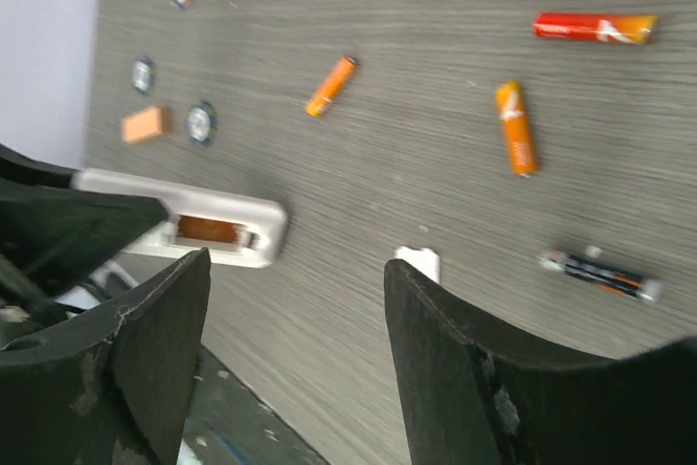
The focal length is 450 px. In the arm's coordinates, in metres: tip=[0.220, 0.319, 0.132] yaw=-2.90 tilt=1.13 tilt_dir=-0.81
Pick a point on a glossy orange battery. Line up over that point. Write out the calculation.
Glossy orange battery: pixel (509, 98)
Spot straight below the gripper: (464, 251)
Error right in the image ≈ 0.028 m
Error up in the image ≈ 0.071 m
Image right, in the arm's axes = (cos(yaw), sin(yaw)) = (cos(-2.90), sin(-2.90)) = (-0.971, -0.239)
Image up, in the arm's axes = (-sin(yaw), cos(yaw)) = (0.239, -0.971)
Move = error right * image right + error up * image up = 0.028 * (-0.971, -0.239) + 0.071 * (0.239, -0.971) = (-0.010, -0.076) m
Goal = tip + move = (0.220, 0.319) + (-0.010, -0.076) = (0.210, 0.243) m
Distance to move = sqrt((-0.010)^2 + (-0.076)^2) = 0.077 m
Lined up before moving (within 0.02 m)? 0.077 >= 0.02, so no
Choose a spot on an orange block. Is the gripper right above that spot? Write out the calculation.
Orange block: pixel (145, 125)
Spot straight below the gripper: (464, 251)
Error right in the image ≈ -0.314 m
Error up in the image ≈ 0.110 m
Image right, in the arm's axes = (cos(yaw), sin(yaw)) = (cos(-2.90), sin(-2.90)) = (-0.971, -0.239)
Image up, in the arm's axes = (-sin(yaw), cos(yaw)) = (0.239, -0.971)
Move = error right * image right + error up * image up = -0.314 * (-0.971, -0.239) + 0.110 * (0.239, -0.971) = (0.331, -0.032) m
Goal = tip + move = (0.220, 0.319) + (0.331, -0.032) = (0.551, 0.287) m
Distance to move = sqrt(0.331^2 + (-0.032)^2) = 0.333 m
Lined up (within 0.02 m)? 0.333 >= 0.02, so no
